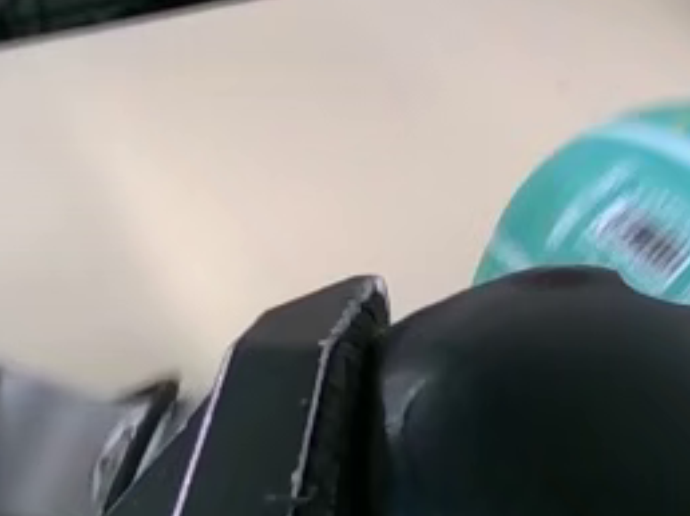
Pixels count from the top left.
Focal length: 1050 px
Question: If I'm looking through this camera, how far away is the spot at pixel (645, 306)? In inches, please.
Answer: 3.2

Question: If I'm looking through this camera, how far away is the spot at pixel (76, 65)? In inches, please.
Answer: 29.9

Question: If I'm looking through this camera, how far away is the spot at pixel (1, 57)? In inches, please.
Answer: 30.8

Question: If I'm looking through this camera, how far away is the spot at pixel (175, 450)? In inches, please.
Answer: 2.7

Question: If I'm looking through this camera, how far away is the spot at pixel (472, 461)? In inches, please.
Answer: 2.8

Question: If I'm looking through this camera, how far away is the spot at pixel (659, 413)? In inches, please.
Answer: 2.8

